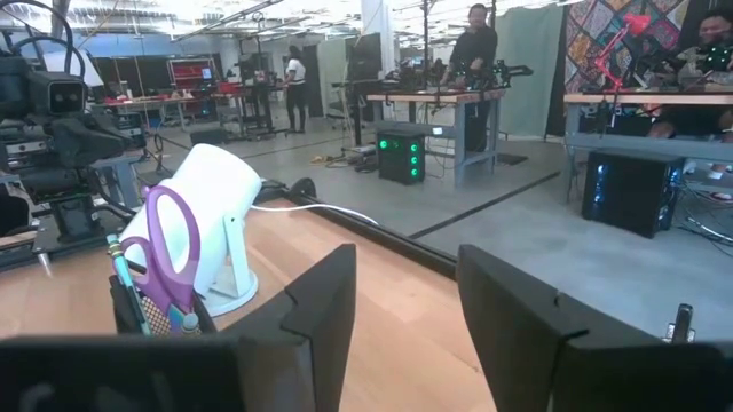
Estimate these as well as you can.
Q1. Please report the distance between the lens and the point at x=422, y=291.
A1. Approx. 1.4ft

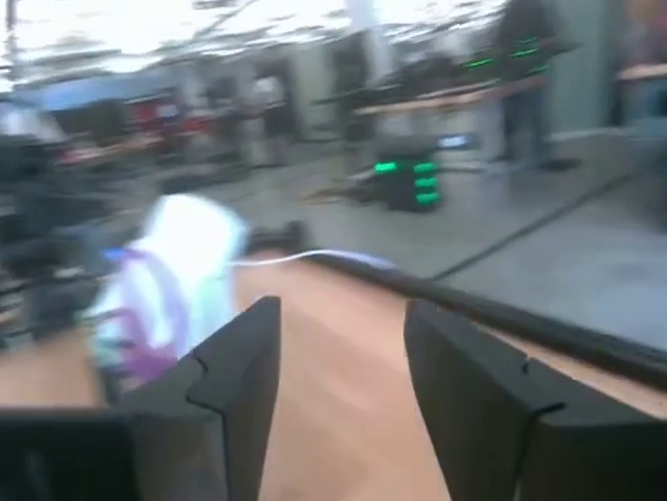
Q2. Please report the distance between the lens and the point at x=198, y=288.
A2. Approx. 1.3ft

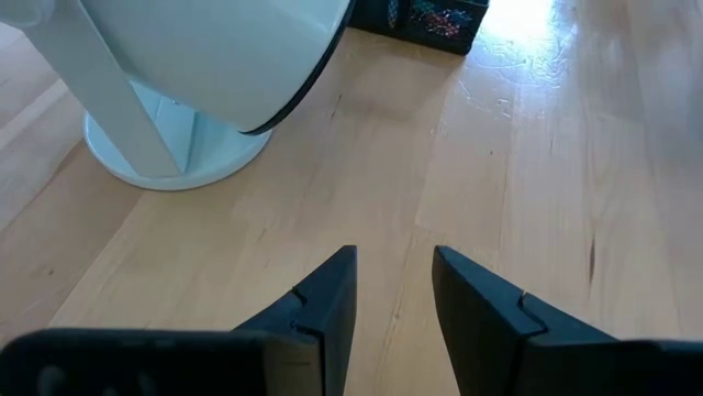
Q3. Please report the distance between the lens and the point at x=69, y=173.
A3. Approx. 0.6ft

